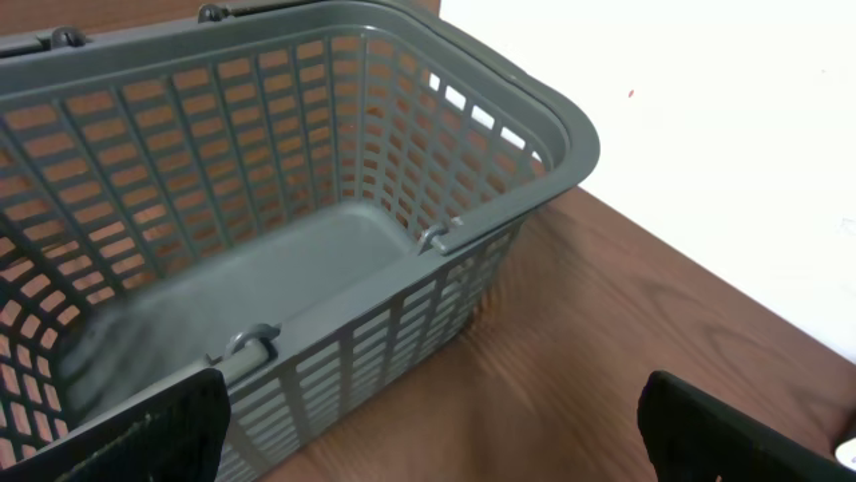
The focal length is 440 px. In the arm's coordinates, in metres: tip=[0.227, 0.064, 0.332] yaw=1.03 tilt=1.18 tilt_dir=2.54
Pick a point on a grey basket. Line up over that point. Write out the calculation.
Grey basket: at (313, 138)
Where the gripper would land: below the image
Offset right in the image ≈ -0.099 m
Offset up in the image ≈ 0.355 m
Image right, in the arm's axes = (cos(yaw), sin(yaw)) = (cos(1.03), sin(1.03)) = (0.515, 0.857)
Image up, in the arm's axes = (-sin(yaw), cos(yaw)) = (-0.857, 0.515)
Move = offset right * image right + offset up * image up = -0.099 * (0.515, 0.857) + 0.355 * (-0.857, 0.515) = (-0.355, 0.098) m
Goal = tip + move = (0.227, 0.064) + (-0.355, 0.098) = (-0.128, 0.162) m
Distance to move = sqrt((-0.355)^2 + 0.098^2) = 0.368 m
Already lined up (within 0.02 m)? 0.368 >= 0.02, so no
